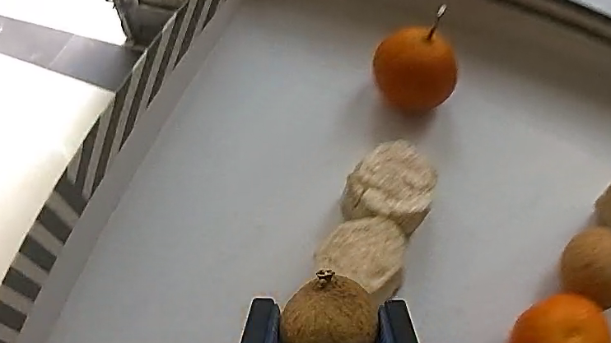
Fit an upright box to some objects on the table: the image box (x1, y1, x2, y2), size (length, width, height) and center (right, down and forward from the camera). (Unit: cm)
1. beige round food slice: [341, 140, 437, 235]; [3.0, 2.6, 1.7]; [2.9, 0.7, 16.8] cm

